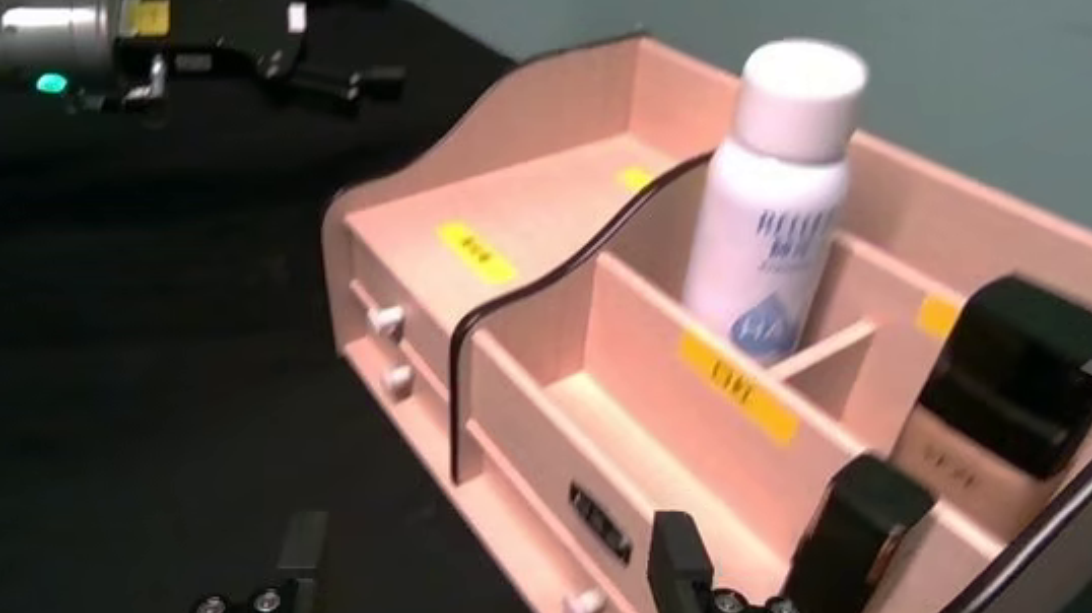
Edge to edge, the bottle @ (776, 177) spans 4.2 centimetres.
The vector from the light wooden tiered storage box @ (528, 248) to the bottle @ (776, 177) has a length of 12.8 centimetres.
Of the bottle @ (776, 177) and the black cap @ (1019, 374), the camera is closer to the black cap.
Taking its longest dimension, the bottle @ (776, 177) measures about 9.9 centimetres.
From the viewpoint of this photo, the light wooden tiered storage box is 35.1 centimetres away.
